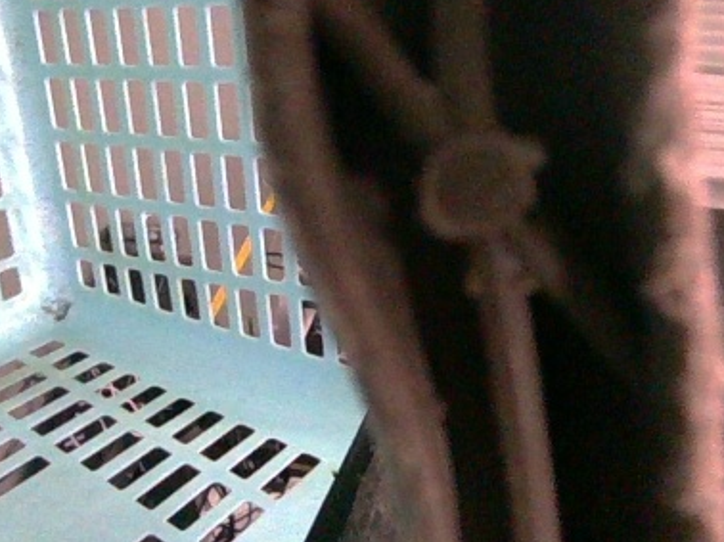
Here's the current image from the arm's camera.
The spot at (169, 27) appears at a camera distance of 0.269 m.
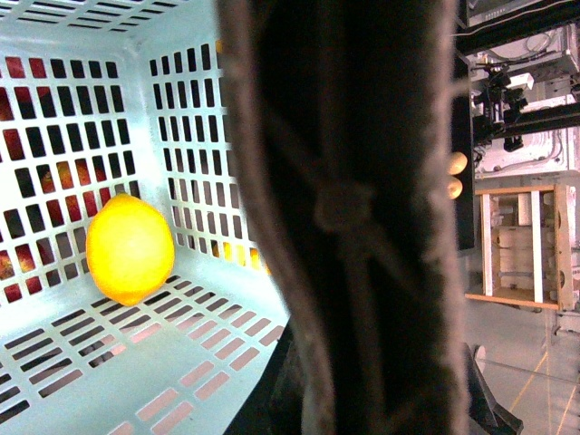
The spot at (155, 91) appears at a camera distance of 0.307 m.
